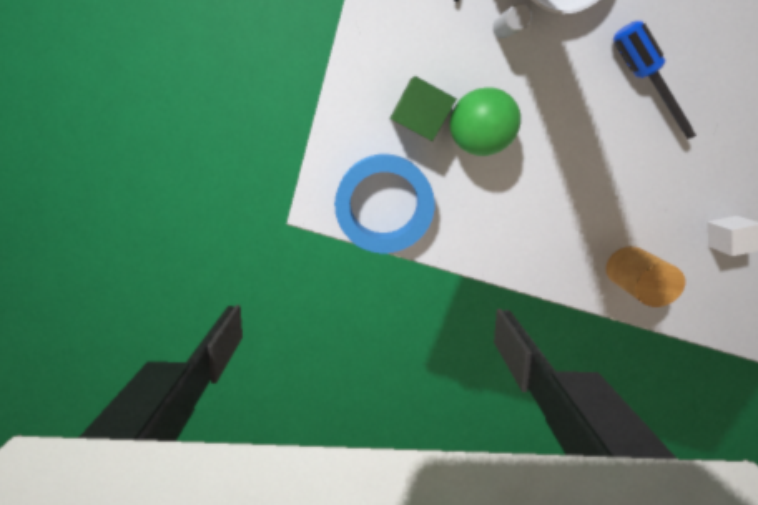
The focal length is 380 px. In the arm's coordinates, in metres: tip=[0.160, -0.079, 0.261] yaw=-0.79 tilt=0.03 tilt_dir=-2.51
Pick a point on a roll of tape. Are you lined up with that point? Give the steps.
Roll of tape: at (393, 236)
Going straight down, the gripper lands at: (368, 189)
Offset right in the image ≈ 0.028 m
Offset up in the image ≈ -0.050 m
Image right, in the arm's axes = (cos(yaw), sin(yaw)) = (cos(-0.79), sin(-0.79)) = (0.704, -0.710)
Image up, in the arm's axes = (-sin(yaw), cos(yaw)) = (0.710, 0.704)
Move = offset right * image right + offset up * image up = 0.028 * (0.704, -0.710) + (-0.050) * (0.710, 0.704) = (-0.016, -0.055) m
Target = tip + move = (0.160, -0.079) + (-0.016, -0.055) = (0.144, -0.134) m
Length of the move = sqrt((-0.016)^2 + (-0.055)^2) = 0.057 m
Lined up (within 0.02 m)? 0.057 >= 0.02, so no
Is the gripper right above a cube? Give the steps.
Cube: at (423, 108)
Going straight down, the gripper lands at: (368, 189)
Offset right in the image ≈ 0.052 m
Offset up in the image ≈ 0.089 m
Image right, in the arm's axes = (cos(yaw), sin(yaw)) = (cos(-0.79), sin(-0.79)) = (0.704, -0.710)
Image up, in the arm's axes = (-sin(yaw), cos(yaw)) = (0.710, 0.704)
Move = offset right * image right + offset up * image up = 0.052 * (0.704, -0.710) + 0.089 * (0.710, 0.704) = (0.100, 0.026) m
Target = tip + move = (0.160, -0.079) + (0.100, 0.026) = (0.260, -0.053) m
Length of the move = sqrt(0.100^2 + 0.026^2) = 0.103 m
Lined up (within 0.02 m)? 0.103 >= 0.02, so no
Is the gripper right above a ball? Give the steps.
Ball: at (486, 122)
Going straight down, the gripper lands at: (368, 189)
Offset right in the image ≈ 0.107 m
Offset up in the image ≈ 0.077 m
Image right, in the arm's axes = (cos(yaw), sin(yaw)) = (cos(-0.79), sin(-0.79)) = (0.704, -0.710)
Image up, in the arm's axes = (-sin(yaw), cos(yaw)) = (0.710, 0.704)
Move = offset right * image right + offset up * image up = 0.107 * (0.704, -0.710) + 0.077 * (0.710, 0.704) = (0.130, -0.022) m
Target = tip + move = (0.160, -0.079) + (0.130, -0.022) = (0.290, -0.101) m
Length of the move = sqrt(0.130^2 + (-0.022)^2) = 0.132 m
Lined up (within 0.02 m)? 0.132 >= 0.02, so no
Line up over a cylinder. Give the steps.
Cylinder: at (512, 20)
Going straight down, the gripper lands at: (368, 189)
Offset right in the image ≈ 0.130 m
Offset up in the image ≈ 0.165 m
Image right, in the arm's axes = (cos(yaw), sin(yaw)) = (cos(-0.79), sin(-0.79)) = (0.704, -0.710)
Image up, in the arm's axes = (-sin(yaw), cos(yaw)) = (0.710, 0.704)
Move = offset right * image right + offset up * image up = 0.130 * (0.704, -0.710) + 0.165 * (0.710, 0.704) = (0.209, 0.024) m
Target = tip + move = (0.160, -0.079) + (0.209, 0.024) = (0.369, -0.055) m
Length of the move = sqrt(0.209^2 + 0.024^2) = 0.210 m
Lined up before the move (within 0.02 m)? 0.210 >= 0.02, so no
